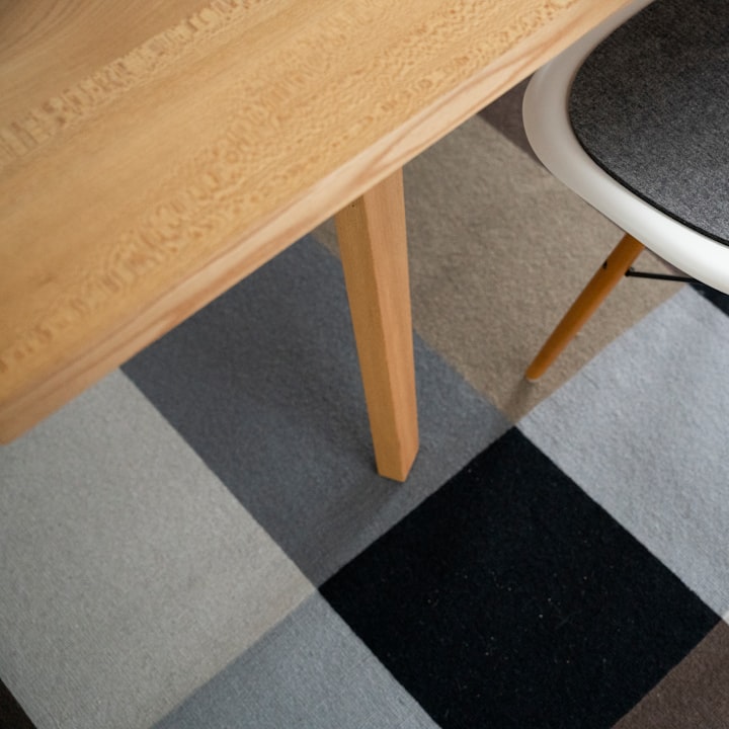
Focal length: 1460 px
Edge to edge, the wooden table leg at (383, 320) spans 5 centimetres.
